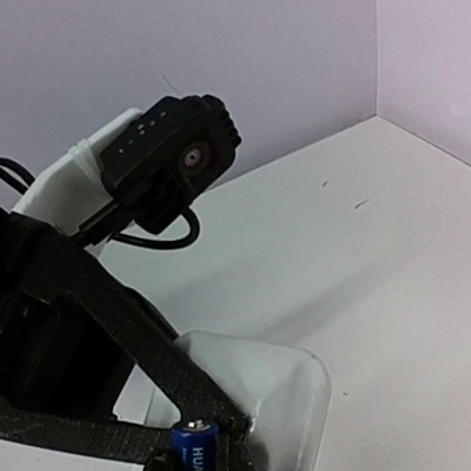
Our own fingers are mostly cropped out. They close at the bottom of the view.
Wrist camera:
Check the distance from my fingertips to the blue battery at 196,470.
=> 1.0 cm.
